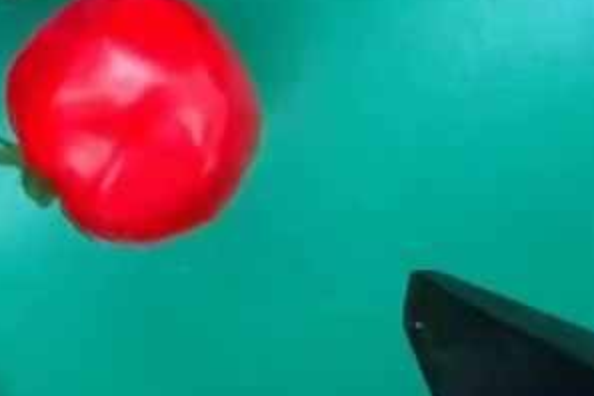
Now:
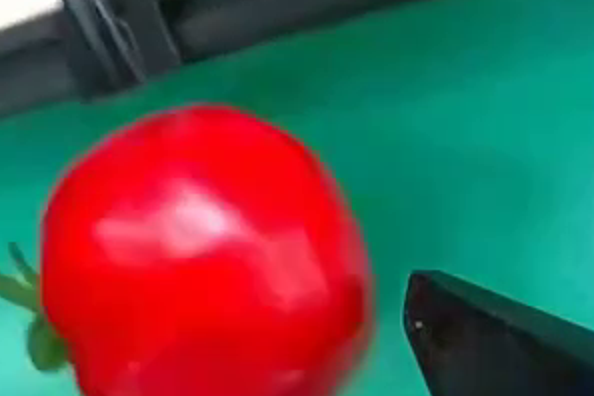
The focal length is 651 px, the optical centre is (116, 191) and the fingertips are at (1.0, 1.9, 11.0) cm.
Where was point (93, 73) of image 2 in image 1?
out of view
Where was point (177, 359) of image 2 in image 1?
[132, 176]
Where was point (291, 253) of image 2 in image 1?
[198, 86]
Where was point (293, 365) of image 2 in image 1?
[212, 161]
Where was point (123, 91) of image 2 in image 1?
out of view
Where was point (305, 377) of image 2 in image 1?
[221, 167]
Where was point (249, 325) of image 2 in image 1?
[178, 142]
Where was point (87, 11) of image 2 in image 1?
out of view
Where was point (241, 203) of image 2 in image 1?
[156, 57]
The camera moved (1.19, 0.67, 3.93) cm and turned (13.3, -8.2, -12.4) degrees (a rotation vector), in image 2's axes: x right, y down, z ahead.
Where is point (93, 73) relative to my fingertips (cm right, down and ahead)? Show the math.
Same point in image 1: out of view, so can't triangulate
Depth by eye: about 15.0 cm
Right of the camera = (x - centre x) * depth / focal length = (93 - 116) * 15.0 / 651 = -0.5 cm
Down from the camera = (y - centre y) * depth / focal length = (73 - 191) * 15.0 / 651 = -2.7 cm
From the fingertips = (right, down, depth) - fingertips = (-0.5, -2.7, 15.0) - (1.0, 1.9, 11.0) = (-1.5, -4.6, 4.0) cm
Would closing now pinch that exact spot? no
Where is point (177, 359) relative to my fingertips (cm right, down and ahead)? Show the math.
Same point in image 1: (132, 176)
Lens distortion: small
Corrected for the turn = (132, 176) rotated by (-13.3, 8.2, 12.4) degrees = (214, 343)
Parallax in x = 214 - 177 = 37 px
Pixels from centre = 214 - 116 = 98 px
Depth = (focal length * move right - pixels from centre * move ahead) / parallax = (651 * 1.19 - 98 * 3.93) / 37 = (774.69 - 385.14) / 37 = 389.55 / 37 = 10.5 cm
Right of the camera = (x - centre x) * depth / focal length = (177 - 116) * 10.5 / 651 = 1.0 cm
Down from the camera = (y - centre y) * depth / focal length = (359 - 191) * 10.5 / 651 = 2.7 cm
From the fingertips = (right, down, depth) - fingertips = (1.0, 2.7, 10.5) - (1.0, 1.9, 11.0) = (0.0, 0.8, -0.5) cm
Would closing now pinch that exact spot? yes
